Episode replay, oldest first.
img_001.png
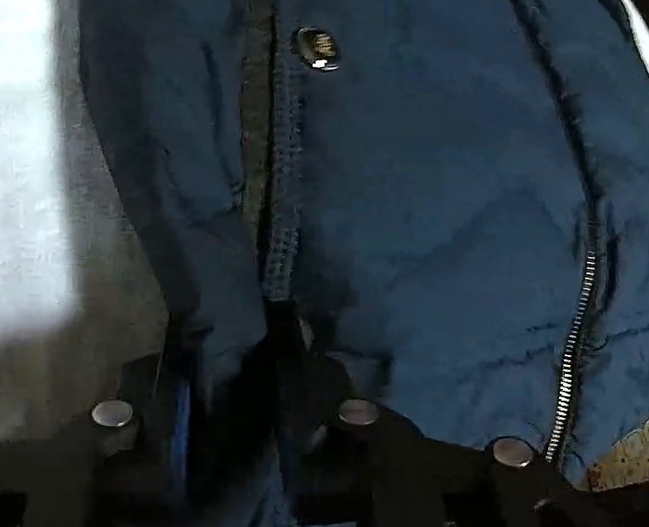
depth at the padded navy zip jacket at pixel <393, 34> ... 175 millimetres.
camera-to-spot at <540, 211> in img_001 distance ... 189 millimetres.
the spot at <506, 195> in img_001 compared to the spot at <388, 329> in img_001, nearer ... The spot at <388, 329> in img_001.
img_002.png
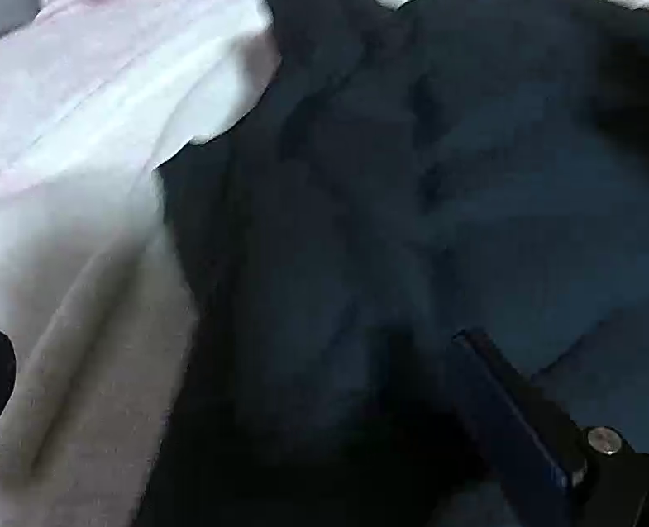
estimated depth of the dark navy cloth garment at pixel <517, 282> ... 159 millimetres.
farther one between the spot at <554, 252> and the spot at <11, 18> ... The spot at <11, 18>.
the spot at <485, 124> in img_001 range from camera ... 186 millimetres.
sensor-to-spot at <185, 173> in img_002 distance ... 193 millimetres.
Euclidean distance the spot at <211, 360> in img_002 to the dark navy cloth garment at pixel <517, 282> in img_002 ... 99 millimetres.
